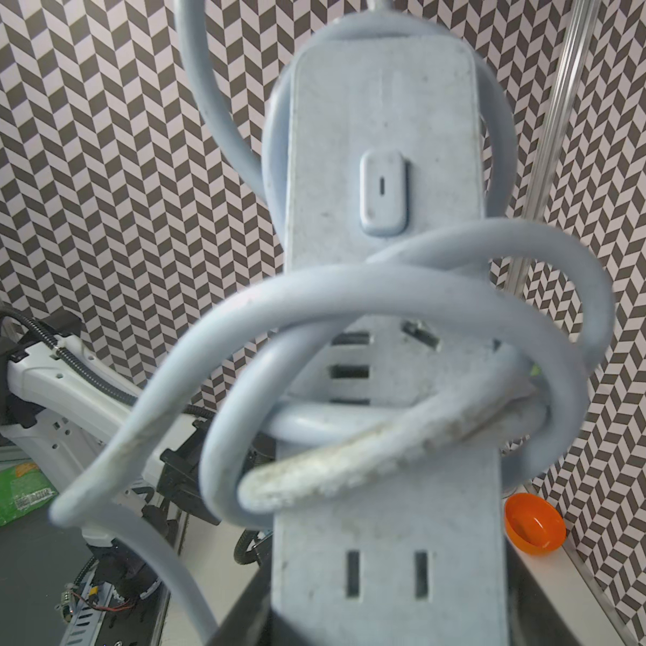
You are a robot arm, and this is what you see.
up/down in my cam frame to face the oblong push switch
Up, in its own frame.
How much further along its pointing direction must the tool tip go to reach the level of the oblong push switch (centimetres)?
2.4 cm ahead.
